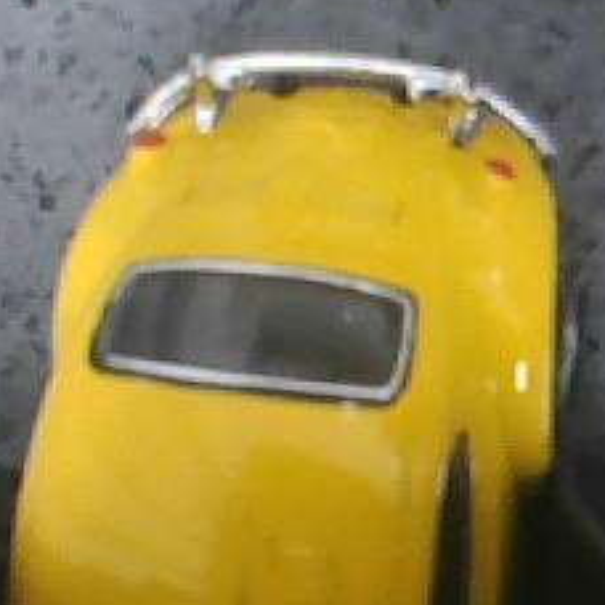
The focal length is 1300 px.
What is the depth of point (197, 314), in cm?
9.6
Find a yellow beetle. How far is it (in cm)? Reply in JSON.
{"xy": [293, 441], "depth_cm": 9.2}
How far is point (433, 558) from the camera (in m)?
0.093
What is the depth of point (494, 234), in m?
0.105
